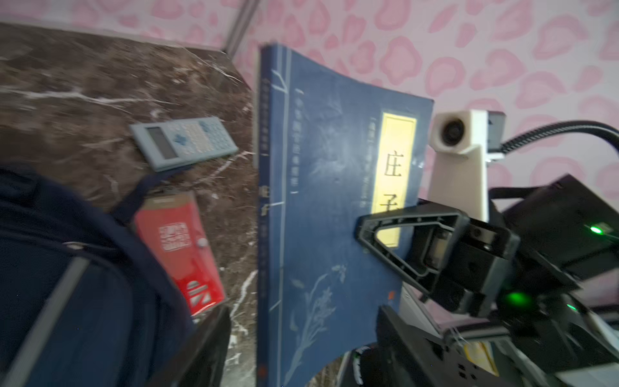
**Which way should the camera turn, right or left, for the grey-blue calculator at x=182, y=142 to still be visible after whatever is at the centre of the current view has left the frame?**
Left.

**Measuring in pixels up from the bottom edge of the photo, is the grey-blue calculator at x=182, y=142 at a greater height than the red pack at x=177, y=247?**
Yes.

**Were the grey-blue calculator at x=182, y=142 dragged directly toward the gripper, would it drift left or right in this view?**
Right.

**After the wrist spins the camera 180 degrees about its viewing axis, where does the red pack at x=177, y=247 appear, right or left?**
Right.

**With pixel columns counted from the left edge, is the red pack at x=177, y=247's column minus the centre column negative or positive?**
Negative.

